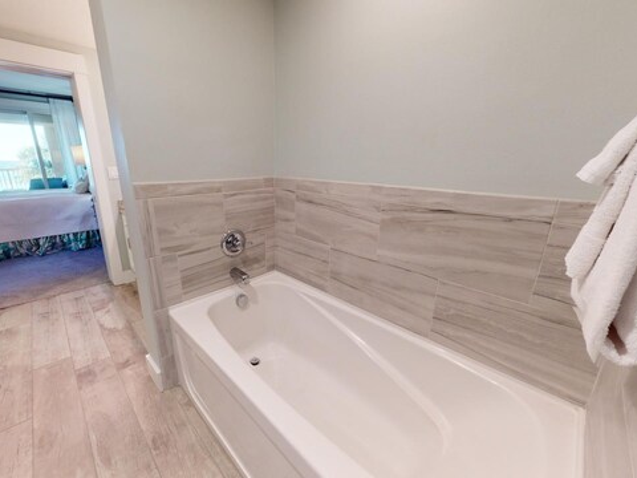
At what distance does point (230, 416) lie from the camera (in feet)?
3.37

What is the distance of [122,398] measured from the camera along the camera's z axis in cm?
131

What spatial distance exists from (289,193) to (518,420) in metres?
1.40

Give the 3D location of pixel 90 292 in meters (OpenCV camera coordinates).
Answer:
(-2.20, 0.51, 2.34)

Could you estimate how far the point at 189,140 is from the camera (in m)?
1.25

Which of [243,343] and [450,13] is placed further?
[243,343]

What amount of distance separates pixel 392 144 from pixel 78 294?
2.97 metres

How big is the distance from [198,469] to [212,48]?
1906mm

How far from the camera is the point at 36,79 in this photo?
3.48m

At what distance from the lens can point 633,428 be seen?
578mm

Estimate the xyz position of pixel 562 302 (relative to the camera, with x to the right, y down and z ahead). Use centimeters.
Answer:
(75, 20, 91)

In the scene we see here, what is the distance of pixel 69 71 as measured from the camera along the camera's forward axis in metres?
1.95

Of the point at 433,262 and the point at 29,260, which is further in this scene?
the point at 29,260

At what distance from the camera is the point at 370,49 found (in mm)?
1155

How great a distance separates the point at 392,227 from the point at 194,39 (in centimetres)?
127

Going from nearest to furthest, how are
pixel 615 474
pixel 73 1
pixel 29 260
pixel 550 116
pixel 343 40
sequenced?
pixel 615 474 < pixel 550 116 < pixel 343 40 < pixel 73 1 < pixel 29 260

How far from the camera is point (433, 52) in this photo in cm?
101

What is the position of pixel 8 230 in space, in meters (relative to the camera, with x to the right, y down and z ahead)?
(-3.54, -0.10, 2.68)

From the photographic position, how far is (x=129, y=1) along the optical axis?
98 centimetres

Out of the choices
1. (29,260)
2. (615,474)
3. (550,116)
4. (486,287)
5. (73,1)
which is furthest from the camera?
(29,260)

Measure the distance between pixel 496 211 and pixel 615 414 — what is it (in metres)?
0.58

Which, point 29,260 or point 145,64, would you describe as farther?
point 29,260

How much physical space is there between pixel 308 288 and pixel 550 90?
1.32 metres
